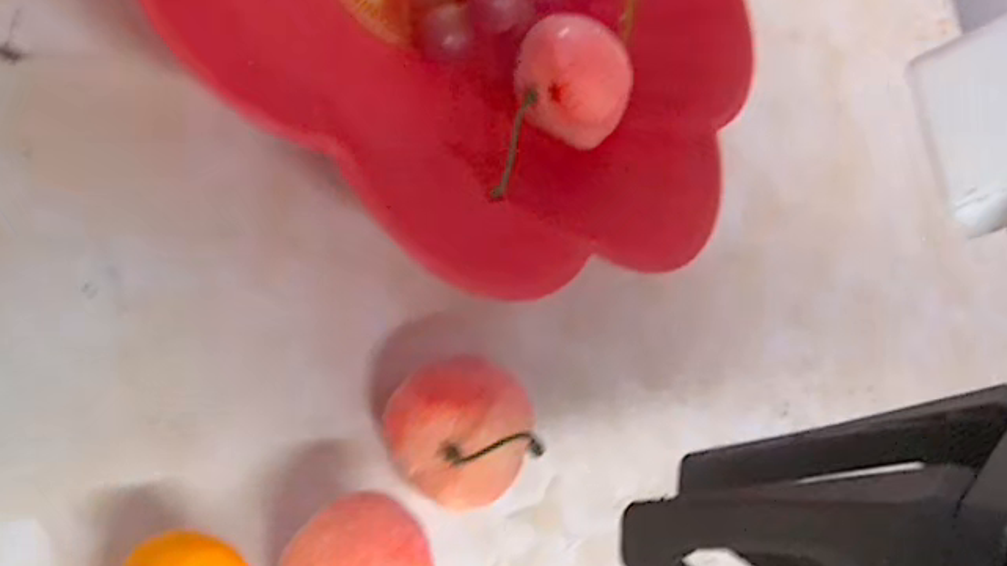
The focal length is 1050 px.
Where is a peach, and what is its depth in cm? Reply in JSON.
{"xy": [459, 418], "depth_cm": 29.4}
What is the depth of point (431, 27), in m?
0.343
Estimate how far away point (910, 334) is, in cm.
54.2
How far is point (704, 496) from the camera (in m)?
0.225
